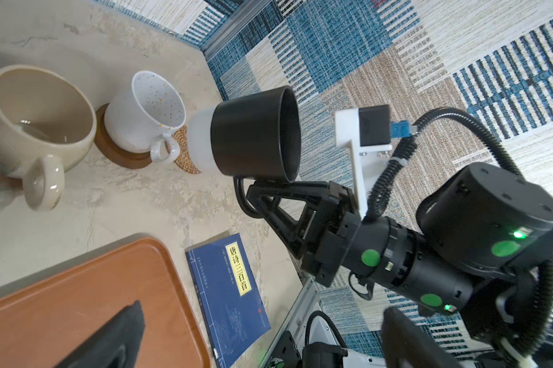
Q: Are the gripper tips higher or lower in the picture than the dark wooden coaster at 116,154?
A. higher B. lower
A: B. lower
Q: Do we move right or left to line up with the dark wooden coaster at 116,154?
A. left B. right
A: A. left
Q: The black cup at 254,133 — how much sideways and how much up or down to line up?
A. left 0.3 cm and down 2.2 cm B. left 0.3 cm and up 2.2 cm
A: B. left 0.3 cm and up 2.2 cm
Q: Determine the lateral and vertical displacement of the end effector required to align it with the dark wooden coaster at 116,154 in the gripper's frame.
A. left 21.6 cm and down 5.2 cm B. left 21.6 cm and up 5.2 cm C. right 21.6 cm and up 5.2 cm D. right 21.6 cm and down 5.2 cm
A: A. left 21.6 cm and down 5.2 cm
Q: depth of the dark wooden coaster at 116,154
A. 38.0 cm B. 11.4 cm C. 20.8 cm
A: A. 38.0 cm
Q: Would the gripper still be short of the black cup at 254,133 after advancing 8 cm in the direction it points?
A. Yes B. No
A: A. Yes
